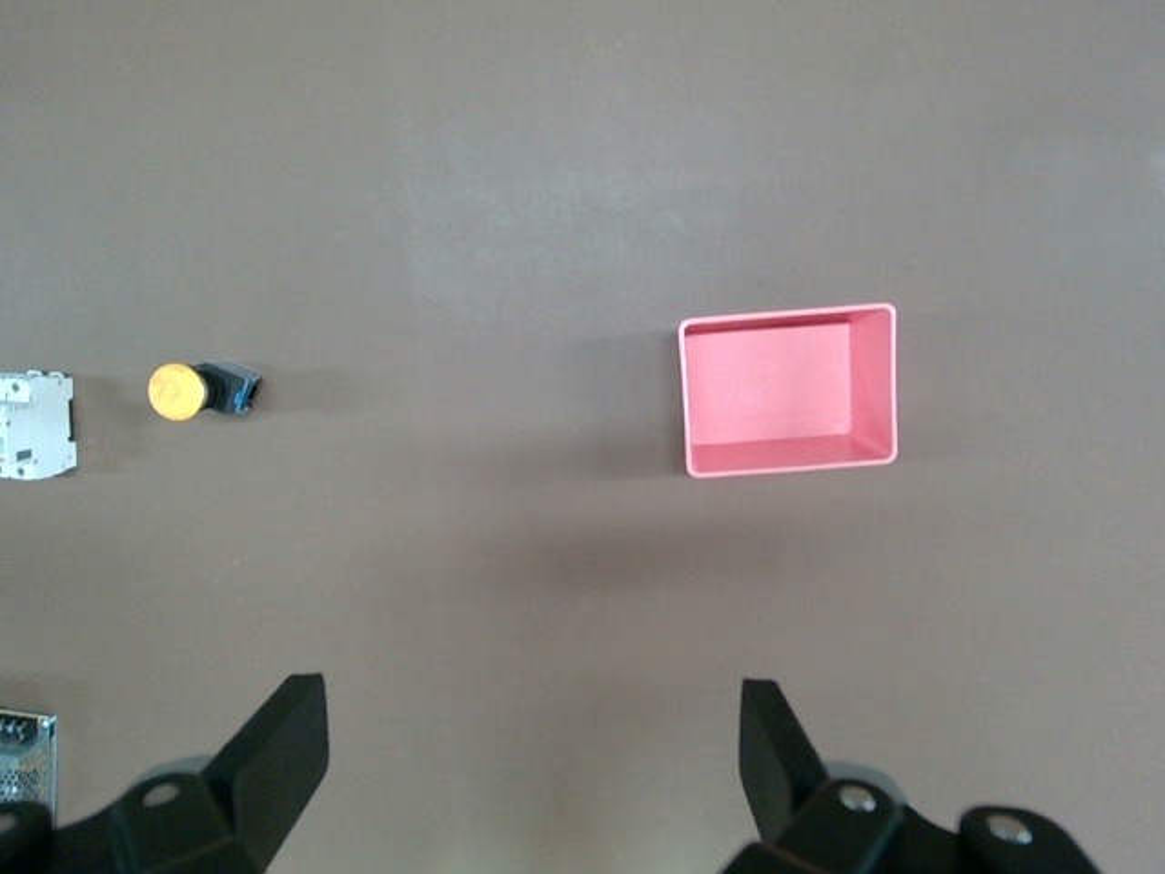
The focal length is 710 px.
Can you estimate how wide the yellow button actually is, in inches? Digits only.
1.5

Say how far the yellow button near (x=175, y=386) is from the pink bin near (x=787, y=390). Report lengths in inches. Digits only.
17.3

